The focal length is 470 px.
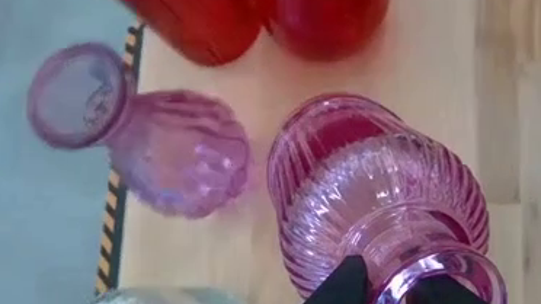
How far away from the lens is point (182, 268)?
10.29 inches

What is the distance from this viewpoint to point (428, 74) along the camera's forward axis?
0.245 metres

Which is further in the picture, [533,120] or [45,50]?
[45,50]

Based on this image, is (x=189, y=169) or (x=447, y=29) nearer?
(x=189, y=169)

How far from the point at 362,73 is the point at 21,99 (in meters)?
1.693

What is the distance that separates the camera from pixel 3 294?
1.516 m

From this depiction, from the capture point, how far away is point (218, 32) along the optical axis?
262mm

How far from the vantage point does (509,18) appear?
0.384 meters

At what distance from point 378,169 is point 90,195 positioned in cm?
150.1

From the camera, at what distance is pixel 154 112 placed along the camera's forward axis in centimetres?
20.0

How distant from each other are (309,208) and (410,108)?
140 millimetres

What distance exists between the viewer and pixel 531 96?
1.182 feet

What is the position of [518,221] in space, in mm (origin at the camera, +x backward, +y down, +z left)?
(-338, 53, -192)

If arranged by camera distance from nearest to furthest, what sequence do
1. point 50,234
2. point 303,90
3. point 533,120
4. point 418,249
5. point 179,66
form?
point 418,249 < point 303,90 < point 179,66 < point 533,120 < point 50,234

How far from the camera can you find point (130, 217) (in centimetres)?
28.0

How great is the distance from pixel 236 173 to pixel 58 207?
56.88 inches

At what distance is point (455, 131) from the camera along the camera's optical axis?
23.2 cm

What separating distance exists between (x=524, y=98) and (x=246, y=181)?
25.0 centimetres

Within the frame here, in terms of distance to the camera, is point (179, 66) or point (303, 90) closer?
point (303, 90)

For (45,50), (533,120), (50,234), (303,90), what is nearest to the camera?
(303,90)

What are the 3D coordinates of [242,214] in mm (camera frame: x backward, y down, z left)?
(-259, 34, 15)

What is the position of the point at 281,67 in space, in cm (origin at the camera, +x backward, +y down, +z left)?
(-27.5, -4.7, -0.7)

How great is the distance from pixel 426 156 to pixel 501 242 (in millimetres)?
266
